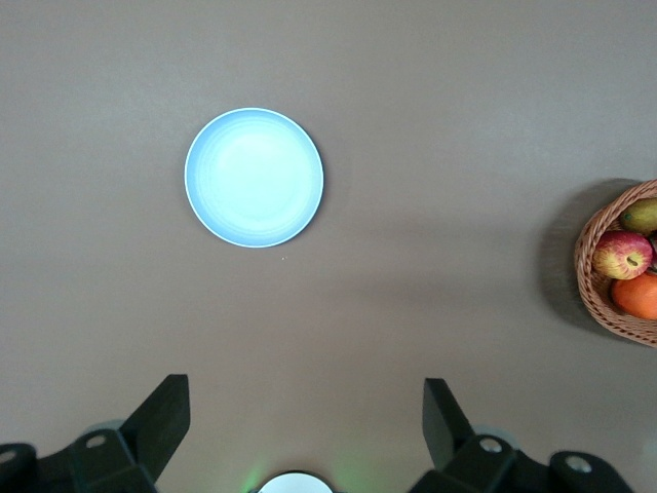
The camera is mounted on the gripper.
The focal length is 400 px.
Estimate depth: the blue plate at (254,178). In centimeters, please. No need to be exact. Don't use digits. fifty-eight centimetres
In this picture, how far from the camera is the apple at (622,255) (centimeters)? No need to be exact. Don't use digits. fifty-six centimetres
Which has the larger depth value, point (319,293) or point (453,418)? point (319,293)
Point (404,113) is how far from the camera (centimeters)? No need to be exact. Don't use digits. fifty-eight centimetres
